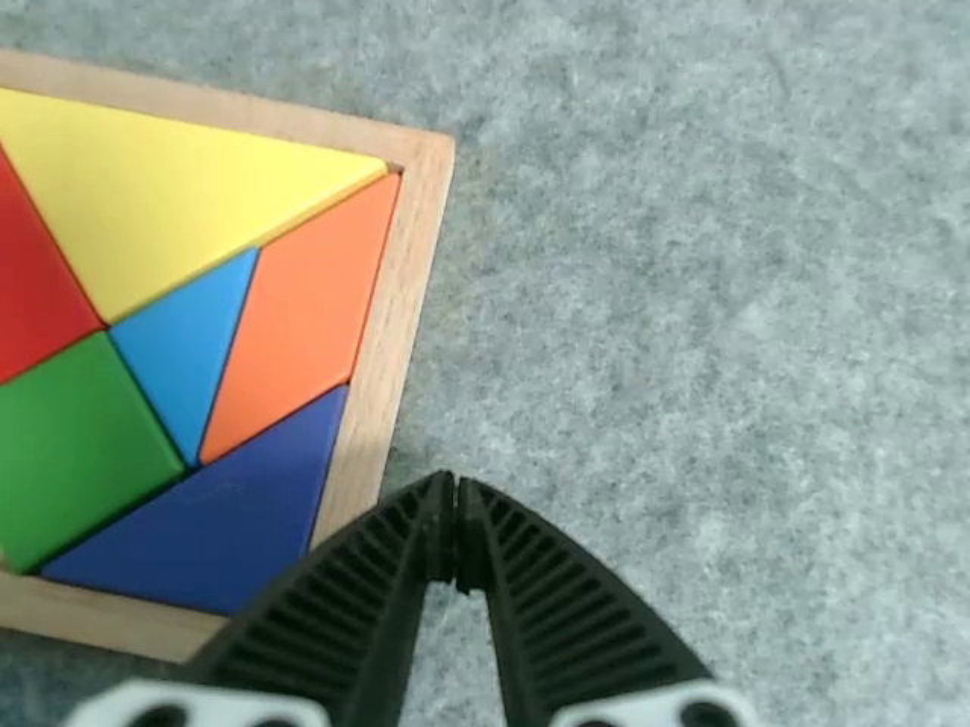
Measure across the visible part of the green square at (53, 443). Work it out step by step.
Actual span ≈ 3.5 cm
Opposite edges: (14, 378), (102, 523)
Apparent span = √((102 - 14)² + (523 - 378)²) = 170 px
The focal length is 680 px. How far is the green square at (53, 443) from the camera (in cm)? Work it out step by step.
Distance = focal length × actual span / apparent span = 680 × 3.5 / 170 = 14.0 cm
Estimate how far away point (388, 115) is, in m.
0.168
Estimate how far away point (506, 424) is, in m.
0.150
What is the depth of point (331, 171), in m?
0.154
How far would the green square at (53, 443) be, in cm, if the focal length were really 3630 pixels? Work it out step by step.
Distance = focal length × actual span / apparent span = 3630 × 3.5 / 170 = 74.7 cm
